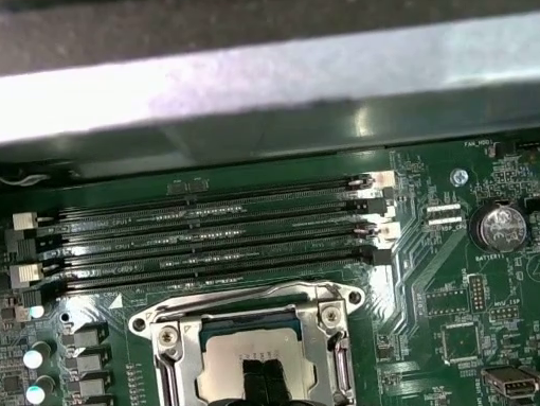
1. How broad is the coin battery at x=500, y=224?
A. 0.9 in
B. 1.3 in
A. 0.9 in
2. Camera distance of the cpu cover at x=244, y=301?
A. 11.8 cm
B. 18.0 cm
B. 18.0 cm
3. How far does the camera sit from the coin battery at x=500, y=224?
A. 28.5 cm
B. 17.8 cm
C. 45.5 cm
B. 17.8 cm
